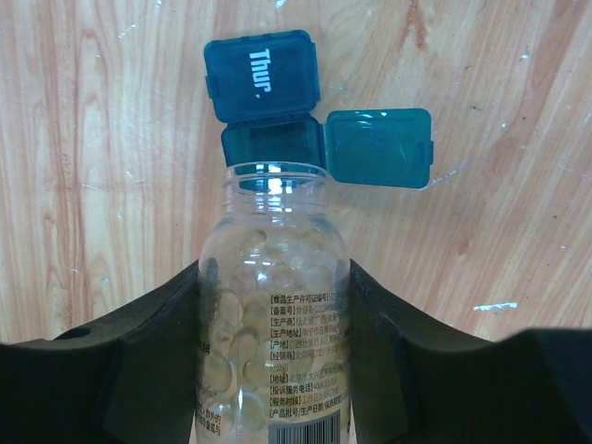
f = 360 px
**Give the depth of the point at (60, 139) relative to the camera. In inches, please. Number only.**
6.1

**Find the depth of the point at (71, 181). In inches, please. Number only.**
6.4

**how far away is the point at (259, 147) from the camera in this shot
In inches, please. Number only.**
5.5

